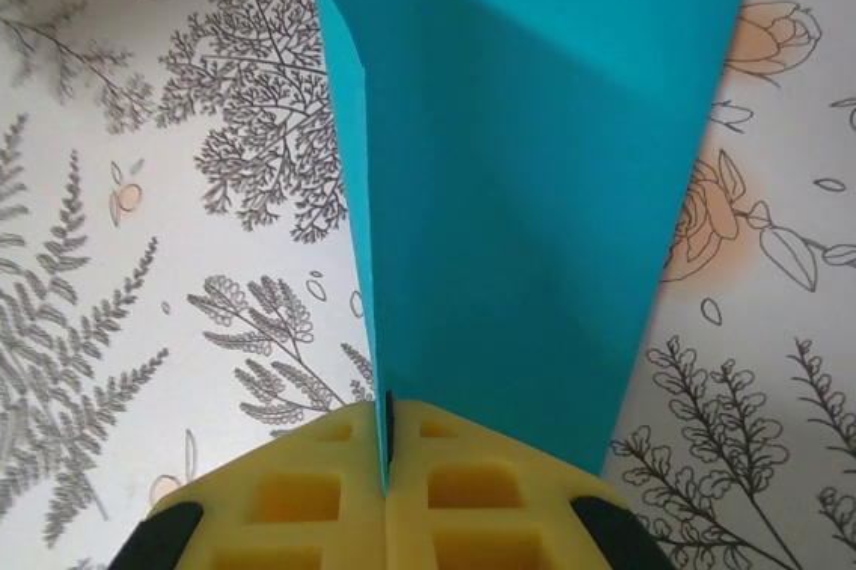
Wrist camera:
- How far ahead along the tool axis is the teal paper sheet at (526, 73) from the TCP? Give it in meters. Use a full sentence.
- Measured along the approach axis, the fingertips are short of the teal paper sheet at (526, 73) by 0.053 m.
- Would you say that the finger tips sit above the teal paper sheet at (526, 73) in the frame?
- No.
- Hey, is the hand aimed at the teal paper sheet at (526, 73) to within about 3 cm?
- No
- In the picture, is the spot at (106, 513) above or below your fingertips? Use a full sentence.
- In the picture, the spot at (106, 513) is below the fingertips.
